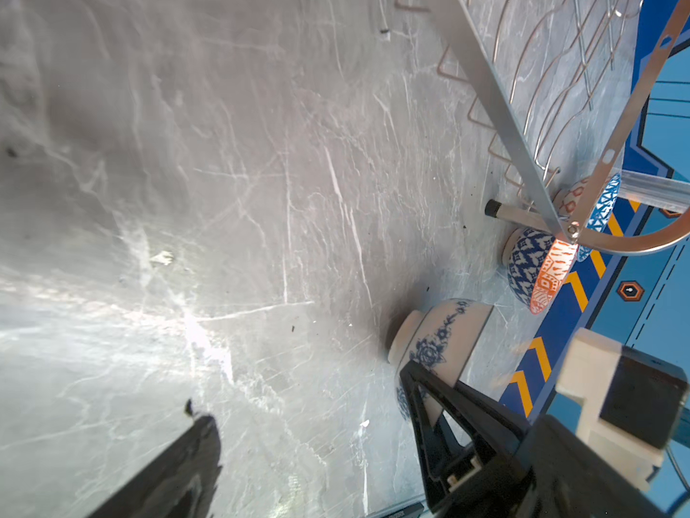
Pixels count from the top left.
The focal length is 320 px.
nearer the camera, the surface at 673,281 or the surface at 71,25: surface at 71,25
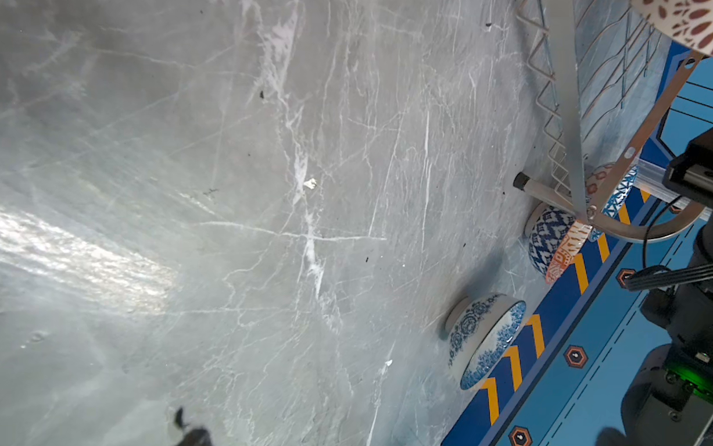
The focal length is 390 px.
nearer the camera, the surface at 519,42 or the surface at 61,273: surface at 61,273
